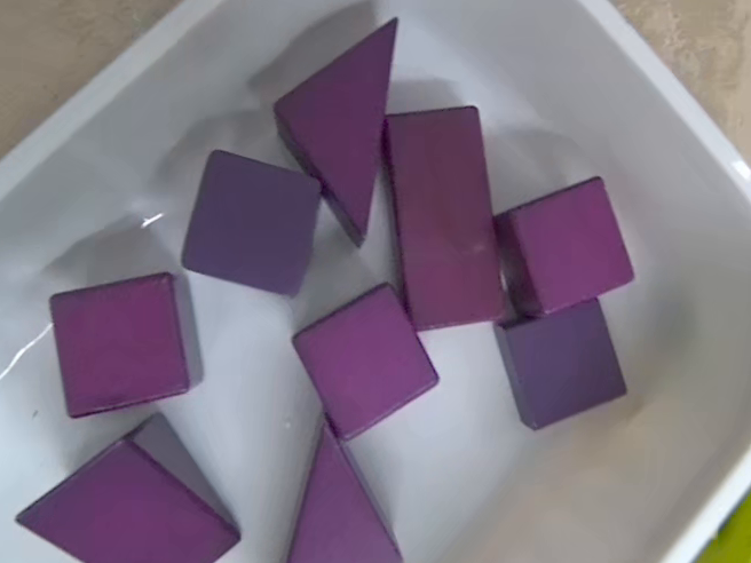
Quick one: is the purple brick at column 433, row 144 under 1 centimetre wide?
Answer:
No
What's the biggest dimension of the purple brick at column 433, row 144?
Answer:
5.8 centimetres
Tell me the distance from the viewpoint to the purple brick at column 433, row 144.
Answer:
22.1 centimetres
